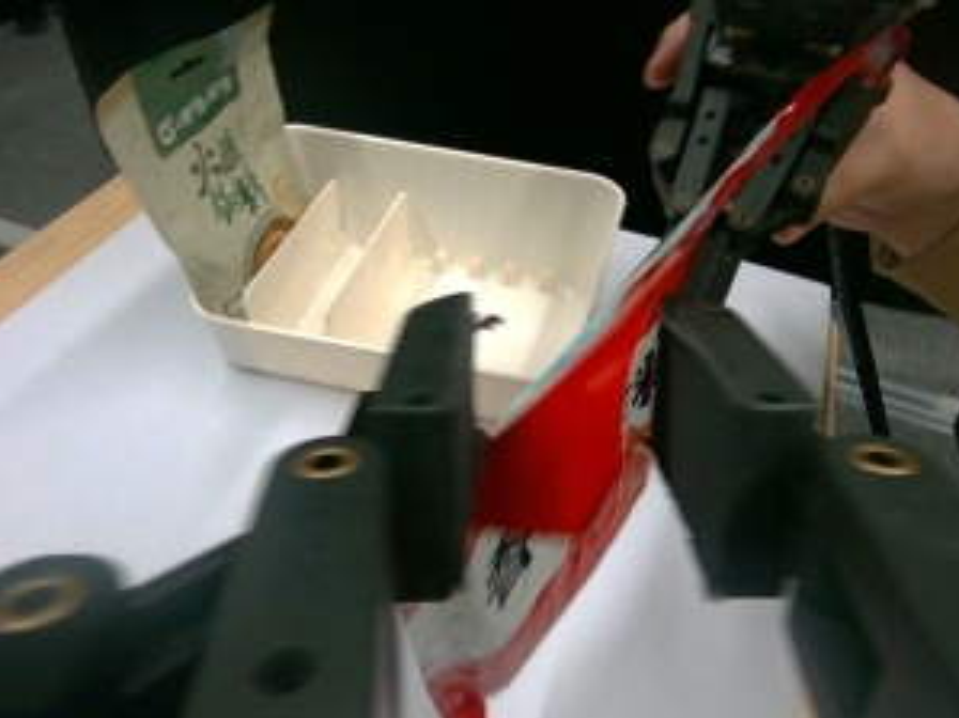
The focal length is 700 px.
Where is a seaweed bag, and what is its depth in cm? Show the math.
Pixel: (190, 110)
Edges: (177, 50), (268, 255)
Apparent size = sqrt((268 - 177)^2 + (255 - 50)^2) = 224 px
Physical size: about 12.0 cm
Distance = focal length * physical size / apparent size = 700 * 12.0 / 224 = 37.5 cm
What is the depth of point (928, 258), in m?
0.32
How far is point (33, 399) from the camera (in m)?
0.40
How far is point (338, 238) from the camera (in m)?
0.49
